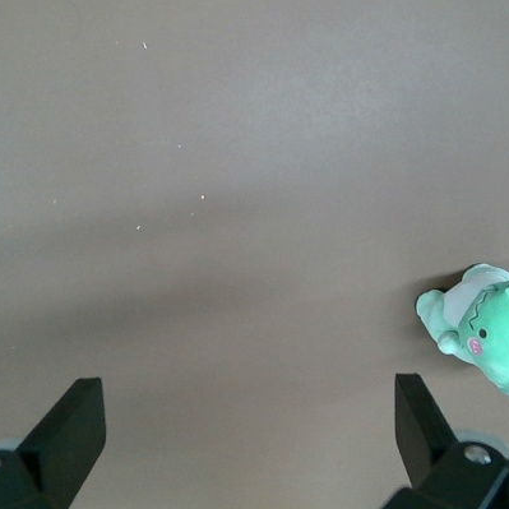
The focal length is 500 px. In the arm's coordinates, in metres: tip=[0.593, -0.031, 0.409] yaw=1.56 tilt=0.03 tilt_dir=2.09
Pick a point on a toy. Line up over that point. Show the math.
Toy: pixel (504, 323)
Spot straight below the gripper: (259, 222)
Offset right in the picture: about 0.213 m
Offset up in the picture: about -0.071 m
Picture right, in the arm's axes = (cos(yaw), sin(yaw)) = (cos(1.56), sin(1.56)) = (0.011, 1.000)
Picture up, in the arm's axes = (-sin(yaw), cos(yaw)) = (-1.000, 0.011)
Move = offset right * picture right + offset up * picture up = 0.213 * (0.011, 1.000) + (-0.071) * (-1.000, 0.011) = (0.073, 0.212) m
Target = tip + move = (0.593, -0.031) + (0.073, 0.212) = (0.666, 0.181) m
Distance to move = sqrt(0.073^2 + 0.212^2) = 0.224 m
Lined up already (within 0.02 m)? 0.224 >= 0.02, so no
